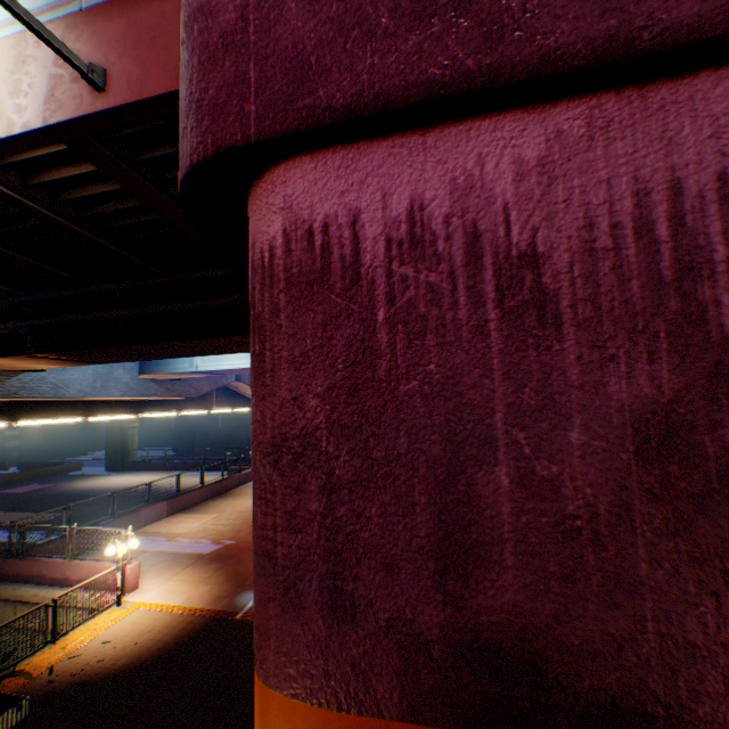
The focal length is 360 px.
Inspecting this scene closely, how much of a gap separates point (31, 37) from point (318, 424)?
5150 mm

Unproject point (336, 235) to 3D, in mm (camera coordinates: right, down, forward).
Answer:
(-148, -683, 1927)

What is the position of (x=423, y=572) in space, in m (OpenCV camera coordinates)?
(0.27, 0.96, 1.68)

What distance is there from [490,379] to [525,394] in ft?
0.54

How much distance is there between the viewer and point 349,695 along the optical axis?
171 cm

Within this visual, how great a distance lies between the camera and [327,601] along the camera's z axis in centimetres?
178

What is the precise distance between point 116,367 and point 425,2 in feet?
47.0

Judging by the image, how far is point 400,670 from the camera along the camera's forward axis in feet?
5.48

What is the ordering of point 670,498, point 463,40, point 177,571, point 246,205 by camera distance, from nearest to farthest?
point 670,498
point 463,40
point 246,205
point 177,571

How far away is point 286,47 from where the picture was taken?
2.00 m

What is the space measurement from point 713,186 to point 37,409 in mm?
15673

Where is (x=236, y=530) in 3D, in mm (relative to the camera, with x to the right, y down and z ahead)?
(-6586, 8518, 18734)

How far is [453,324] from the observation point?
1747 millimetres

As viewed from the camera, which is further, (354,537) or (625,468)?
(354,537)

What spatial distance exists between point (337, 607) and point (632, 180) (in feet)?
7.86

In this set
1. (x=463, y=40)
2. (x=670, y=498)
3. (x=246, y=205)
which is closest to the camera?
(x=670, y=498)

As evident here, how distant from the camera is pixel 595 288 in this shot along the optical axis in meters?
1.62

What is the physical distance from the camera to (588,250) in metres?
1.64

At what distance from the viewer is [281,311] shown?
200cm

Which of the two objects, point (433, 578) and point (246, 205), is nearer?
point (433, 578)

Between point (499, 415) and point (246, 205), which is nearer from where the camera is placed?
point (499, 415)

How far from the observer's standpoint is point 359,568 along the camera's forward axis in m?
1.75

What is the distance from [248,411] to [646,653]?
4975cm
